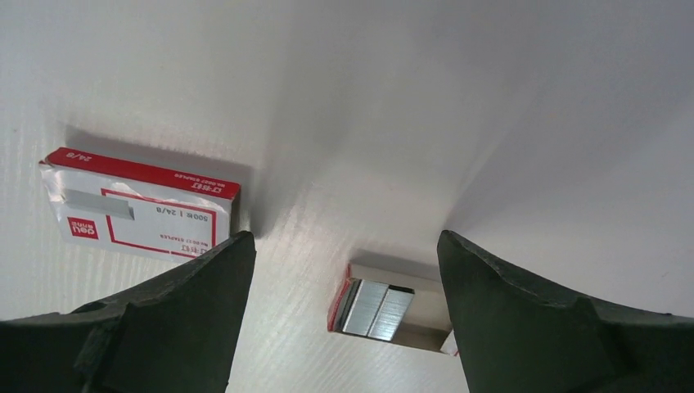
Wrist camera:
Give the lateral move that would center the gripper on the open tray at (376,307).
It's 1.4 cm to the right.
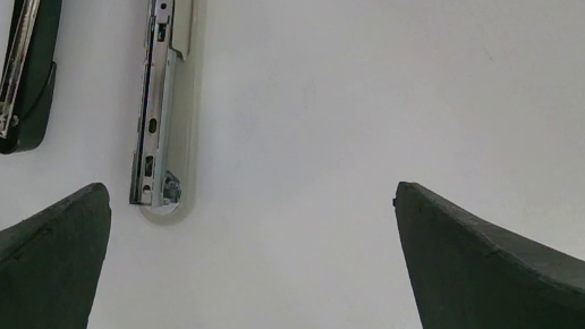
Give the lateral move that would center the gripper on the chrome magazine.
It's 5.4 cm to the left.
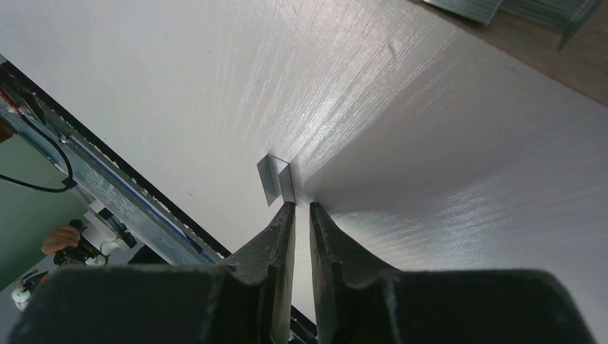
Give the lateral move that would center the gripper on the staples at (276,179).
It's 1.3 cm to the left.
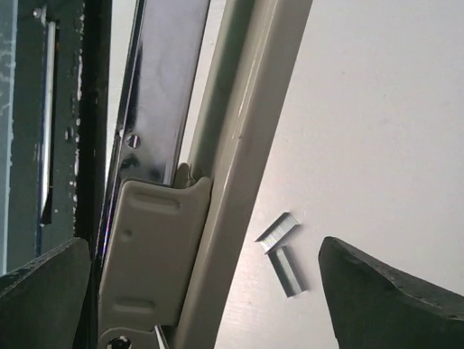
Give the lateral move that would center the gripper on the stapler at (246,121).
It's 1.0 cm to the right.
